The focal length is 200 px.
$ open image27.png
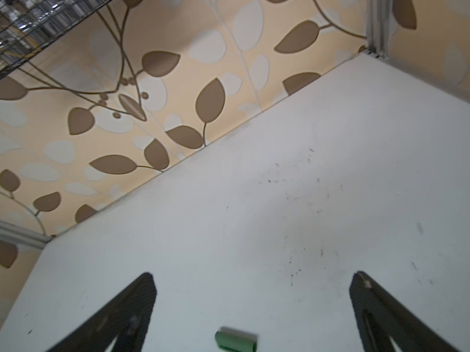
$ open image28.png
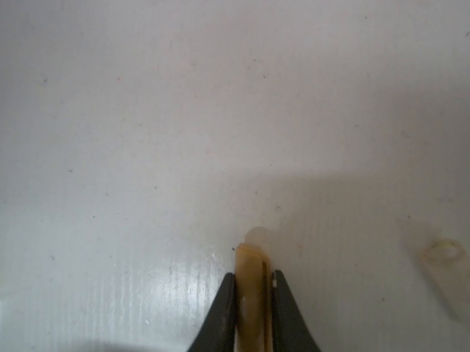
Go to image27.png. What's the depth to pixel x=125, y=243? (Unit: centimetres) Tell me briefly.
50.6 centimeters.
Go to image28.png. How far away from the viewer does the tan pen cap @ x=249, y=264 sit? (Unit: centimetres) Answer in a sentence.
Its depth is about 9.1 centimeters.
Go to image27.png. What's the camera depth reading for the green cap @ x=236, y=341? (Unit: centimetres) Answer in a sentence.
It's roughly 25.1 centimeters from the lens.
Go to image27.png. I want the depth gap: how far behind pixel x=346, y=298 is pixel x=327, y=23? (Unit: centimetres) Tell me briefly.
20.8 centimeters.
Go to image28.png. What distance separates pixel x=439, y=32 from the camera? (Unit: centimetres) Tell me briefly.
8.2 centimeters from the camera.
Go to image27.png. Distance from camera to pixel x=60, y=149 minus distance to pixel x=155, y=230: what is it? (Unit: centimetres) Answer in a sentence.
The gap is 8.0 centimeters.
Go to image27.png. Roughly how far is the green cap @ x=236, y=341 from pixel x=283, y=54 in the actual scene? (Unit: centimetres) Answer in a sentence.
I'd say 52.7 centimeters.
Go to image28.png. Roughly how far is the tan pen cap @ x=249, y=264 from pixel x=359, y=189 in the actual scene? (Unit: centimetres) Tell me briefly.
Estimated: 6.1 centimeters.
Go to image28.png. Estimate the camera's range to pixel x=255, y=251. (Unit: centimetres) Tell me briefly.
9.5 centimeters from the camera.
